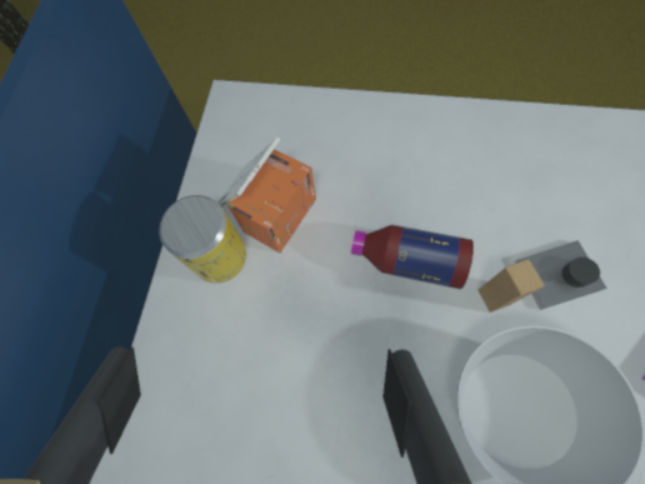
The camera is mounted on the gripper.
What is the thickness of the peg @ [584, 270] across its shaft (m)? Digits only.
0.030

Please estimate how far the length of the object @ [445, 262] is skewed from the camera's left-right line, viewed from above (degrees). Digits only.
13

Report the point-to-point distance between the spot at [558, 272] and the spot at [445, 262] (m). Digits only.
0.139

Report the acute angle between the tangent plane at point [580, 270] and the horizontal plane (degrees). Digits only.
0

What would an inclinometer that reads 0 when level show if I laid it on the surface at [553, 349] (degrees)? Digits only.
73

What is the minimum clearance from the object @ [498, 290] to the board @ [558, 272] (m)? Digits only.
0.029

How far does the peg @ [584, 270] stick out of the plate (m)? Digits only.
0.018

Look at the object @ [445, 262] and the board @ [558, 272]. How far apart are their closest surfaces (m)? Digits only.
0.059

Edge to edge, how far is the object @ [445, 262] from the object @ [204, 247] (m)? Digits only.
0.132

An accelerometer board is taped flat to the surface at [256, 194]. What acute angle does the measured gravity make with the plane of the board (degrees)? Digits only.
90

